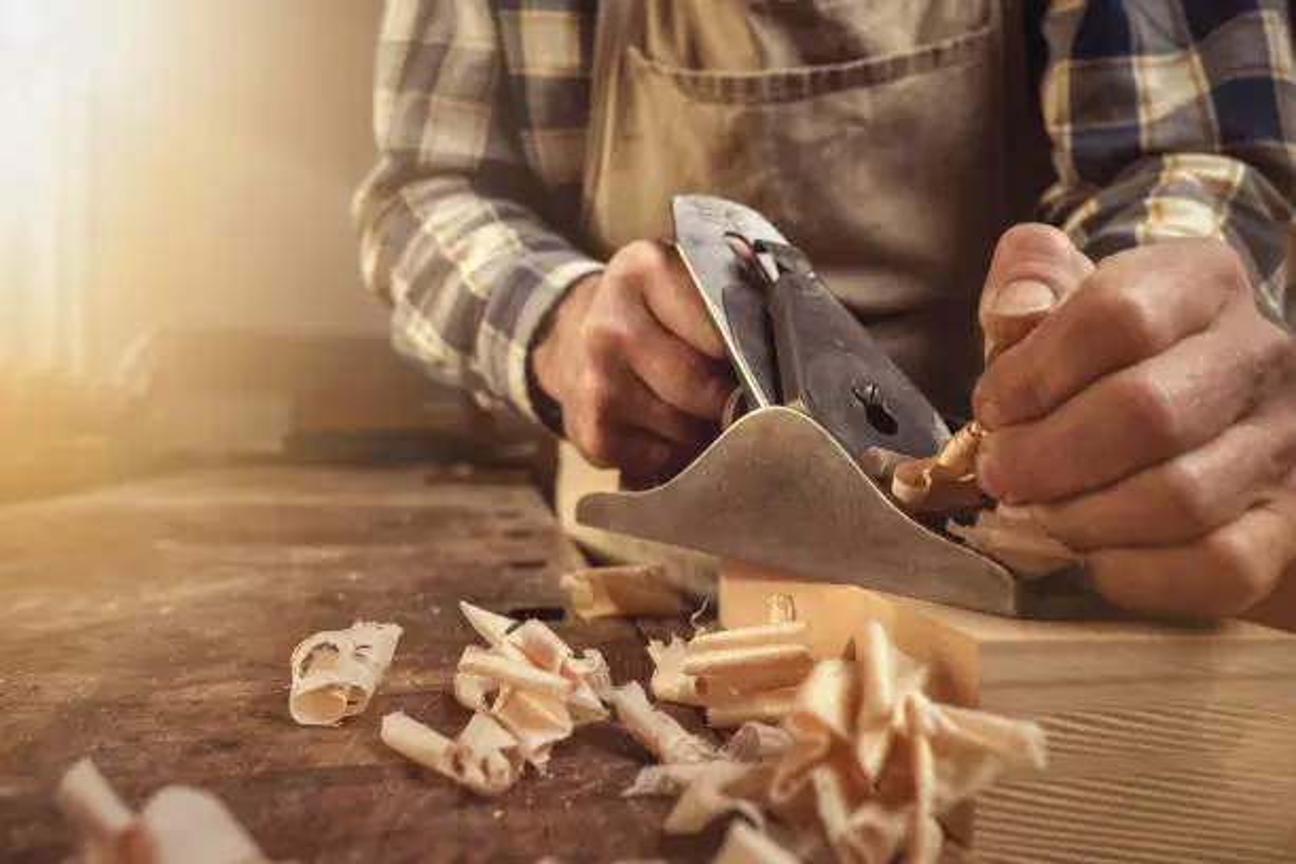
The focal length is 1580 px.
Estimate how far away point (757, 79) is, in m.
0.786
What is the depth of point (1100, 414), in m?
0.485
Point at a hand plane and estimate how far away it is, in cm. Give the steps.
Pixel: (810, 441)
Edge pixels: (674, 200), (1004, 615)
Apparent span = sqrt((1004 - 674)^2 + (615 - 200)^2) = 530 px
Actual span: about 20.0 cm
Distance = focal length * actual span / apparent span = 1580 * 20.0 / 530 = 59.6 cm
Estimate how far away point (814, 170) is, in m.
0.793
